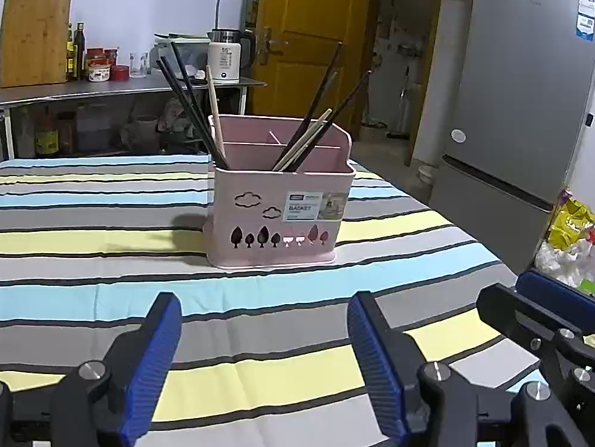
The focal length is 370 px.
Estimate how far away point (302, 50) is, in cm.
180.0
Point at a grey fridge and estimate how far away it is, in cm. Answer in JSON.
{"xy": [519, 117], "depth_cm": 98.6}
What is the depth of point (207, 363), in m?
0.261
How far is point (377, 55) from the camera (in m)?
3.585
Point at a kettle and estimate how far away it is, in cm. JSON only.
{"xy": [223, 42], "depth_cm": 143.2}
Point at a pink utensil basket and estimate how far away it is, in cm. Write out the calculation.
Pixel: (266, 218)
Edge pixels: (213, 185), (345, 206)
Span in pixels = √((345 − 213)² + (206 − 185)²) = 134 px
Real span ≈ 13.9 cm
Depth = focal length × real span ÷ span in pixels = 370 × 13.9 ÷ 134 = 38.4 cm
